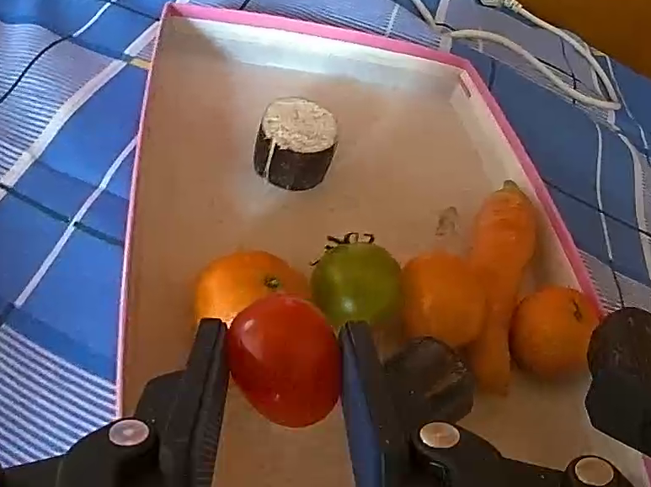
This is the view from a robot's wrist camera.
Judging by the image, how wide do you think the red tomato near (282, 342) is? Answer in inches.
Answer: 1 in
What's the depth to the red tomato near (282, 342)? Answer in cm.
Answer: 11 cm
